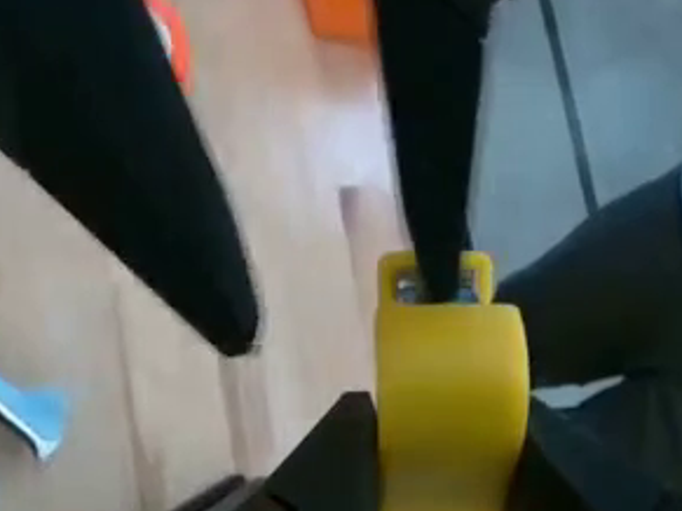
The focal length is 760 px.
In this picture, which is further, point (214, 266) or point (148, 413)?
point (148, 413)

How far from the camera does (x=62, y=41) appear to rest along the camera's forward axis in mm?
75

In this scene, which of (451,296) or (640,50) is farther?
(640,50)

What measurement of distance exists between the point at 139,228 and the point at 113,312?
25.2cm

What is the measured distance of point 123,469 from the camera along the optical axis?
309 mm

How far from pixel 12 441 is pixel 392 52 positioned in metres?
0.26

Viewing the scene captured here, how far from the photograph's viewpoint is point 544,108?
7.640 feet

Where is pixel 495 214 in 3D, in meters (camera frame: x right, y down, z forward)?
(0.412, -0.107, 2.009)

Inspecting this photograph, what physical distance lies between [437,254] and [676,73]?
3.35 metres

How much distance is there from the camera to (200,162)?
99 millimetres

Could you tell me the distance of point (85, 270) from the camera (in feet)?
1.06

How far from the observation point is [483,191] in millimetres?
1996

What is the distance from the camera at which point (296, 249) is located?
1.313 ft

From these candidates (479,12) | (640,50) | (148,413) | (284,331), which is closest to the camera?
(479,12)

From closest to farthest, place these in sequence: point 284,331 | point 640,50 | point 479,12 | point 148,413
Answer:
point 479,12 → point 148,413 → point 284,331 → point 640,50

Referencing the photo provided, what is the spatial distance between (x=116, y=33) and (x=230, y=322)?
36 mm

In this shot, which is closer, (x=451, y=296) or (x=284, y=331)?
(x=451, y=296)

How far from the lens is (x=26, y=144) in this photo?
7.8cm

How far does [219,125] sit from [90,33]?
312 mm

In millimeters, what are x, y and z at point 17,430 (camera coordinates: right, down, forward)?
(-113, 62, 267)

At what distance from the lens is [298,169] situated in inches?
16.35

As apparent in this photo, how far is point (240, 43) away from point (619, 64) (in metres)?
2.65

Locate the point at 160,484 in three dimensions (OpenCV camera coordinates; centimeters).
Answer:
(-7.5, 9.6, 31.6)
